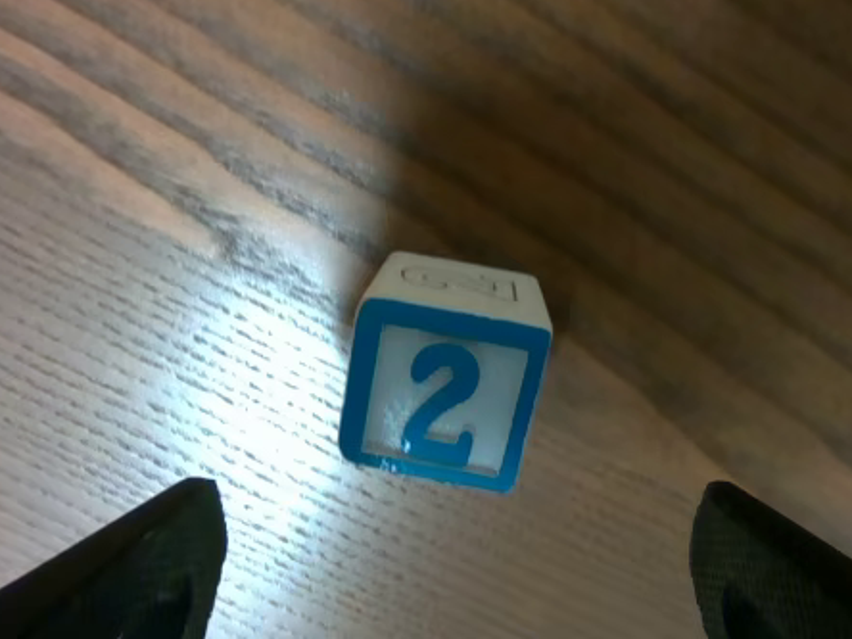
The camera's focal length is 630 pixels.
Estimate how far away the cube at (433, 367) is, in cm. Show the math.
Actual size ≈ 2.9 cm
Edge pixels: (351, 352), (538, 387)
Size in the image = √((538 - 351)² + (387 - 352)²) = 190 px
Depth = focal length · actual size / size in the image = 630 · 2.9 / 190 = 9.6 cm
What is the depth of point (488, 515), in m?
0.139
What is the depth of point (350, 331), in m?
0.127
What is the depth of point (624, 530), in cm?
13.8
